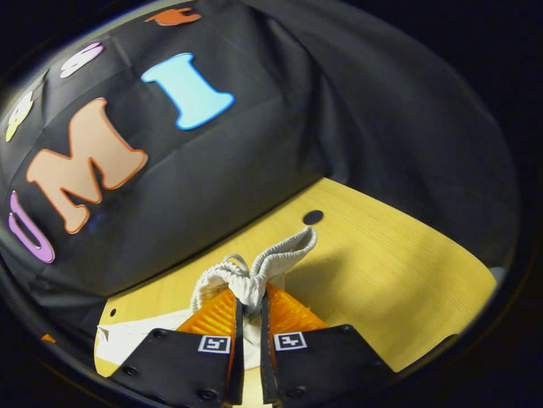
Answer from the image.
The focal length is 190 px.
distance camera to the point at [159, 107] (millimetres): 343
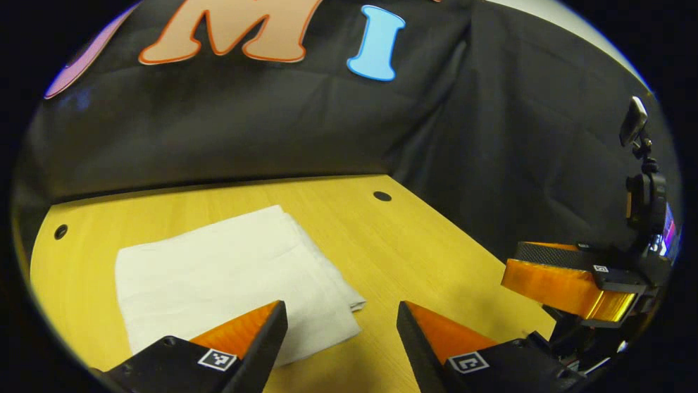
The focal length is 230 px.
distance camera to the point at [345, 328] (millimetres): 216
